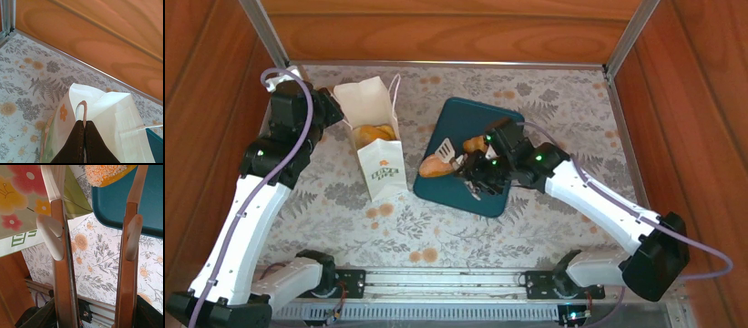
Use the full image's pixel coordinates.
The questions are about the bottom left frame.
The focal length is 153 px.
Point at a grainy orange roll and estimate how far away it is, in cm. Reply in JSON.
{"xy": [110, 168], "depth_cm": 18.1}
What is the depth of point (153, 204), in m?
0.212
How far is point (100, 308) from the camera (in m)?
0.394
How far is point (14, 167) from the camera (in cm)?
21.4
